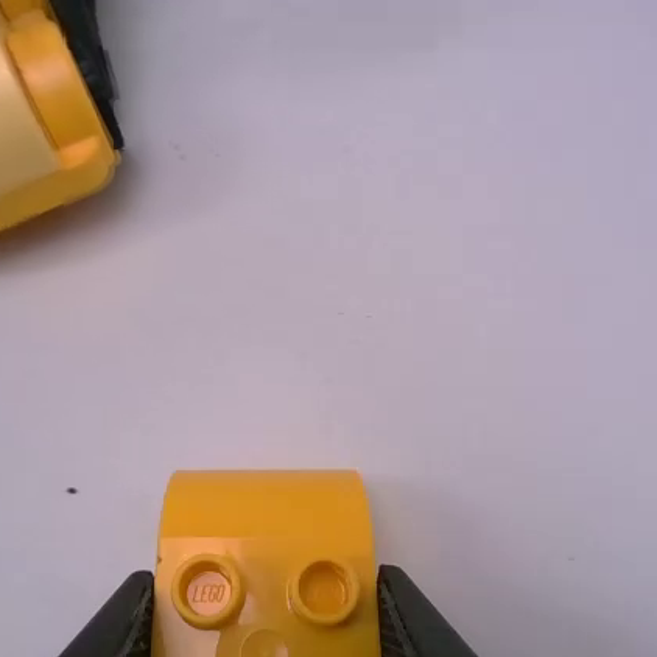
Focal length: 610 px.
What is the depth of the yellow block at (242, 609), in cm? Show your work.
True span ≈ 3.1 cm
Edges: (154, 609), (375, 609)
Span in pixels = 375 − 154 = 221 px
Depth = focal length × true span / span in pixels = 610 × 3.1 / 221 = 8.6 cm
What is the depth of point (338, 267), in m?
0.141
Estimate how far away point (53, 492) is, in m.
0.123
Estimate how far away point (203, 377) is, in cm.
13.1
